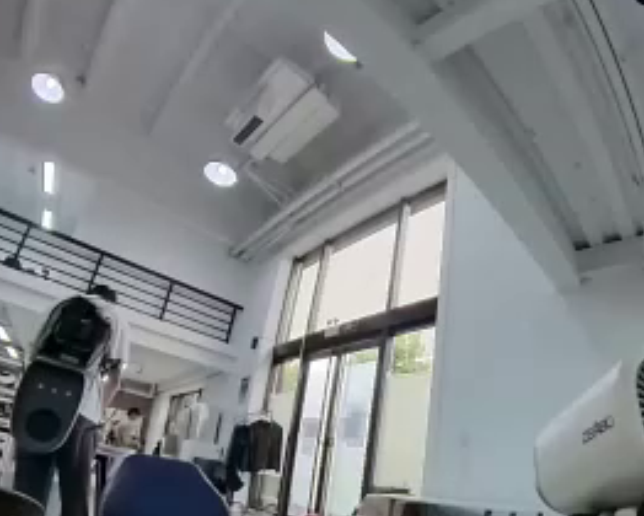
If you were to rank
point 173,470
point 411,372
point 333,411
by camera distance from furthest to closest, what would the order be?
point 333,411, point 411,372, point 173,470

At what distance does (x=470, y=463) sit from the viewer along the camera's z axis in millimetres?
2311

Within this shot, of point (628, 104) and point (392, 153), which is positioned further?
point (392, 153)

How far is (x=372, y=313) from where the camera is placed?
4.577 metres

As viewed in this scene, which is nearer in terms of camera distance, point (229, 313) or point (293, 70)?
point (293, 70)

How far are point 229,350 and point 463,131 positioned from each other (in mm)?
5239

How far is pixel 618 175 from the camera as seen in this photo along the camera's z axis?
185.2 centimetres

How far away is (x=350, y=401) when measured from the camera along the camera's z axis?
4215 millimetres

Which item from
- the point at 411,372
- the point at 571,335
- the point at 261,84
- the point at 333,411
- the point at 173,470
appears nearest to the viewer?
the point at 173,470

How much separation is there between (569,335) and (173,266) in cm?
565.3

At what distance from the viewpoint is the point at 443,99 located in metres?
1.569

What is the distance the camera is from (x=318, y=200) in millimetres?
5607

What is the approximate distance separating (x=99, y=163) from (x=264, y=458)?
5.140 metres

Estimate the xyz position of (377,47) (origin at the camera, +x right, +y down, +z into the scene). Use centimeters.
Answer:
(18.0, -82.4, 146.6)

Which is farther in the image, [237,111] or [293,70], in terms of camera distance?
[237,111]

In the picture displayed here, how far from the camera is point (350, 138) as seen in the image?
5474 millimetres

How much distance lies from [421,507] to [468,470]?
0.464m

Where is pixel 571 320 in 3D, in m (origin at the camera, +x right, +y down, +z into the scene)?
(1.780, 0.351, 2.301)

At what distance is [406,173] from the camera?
4.829 m

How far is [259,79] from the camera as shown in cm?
487.6

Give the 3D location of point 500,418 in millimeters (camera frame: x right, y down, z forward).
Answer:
(1297, 1130, 2328)

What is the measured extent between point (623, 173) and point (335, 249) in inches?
172.23

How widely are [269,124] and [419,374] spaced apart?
3.762 meters
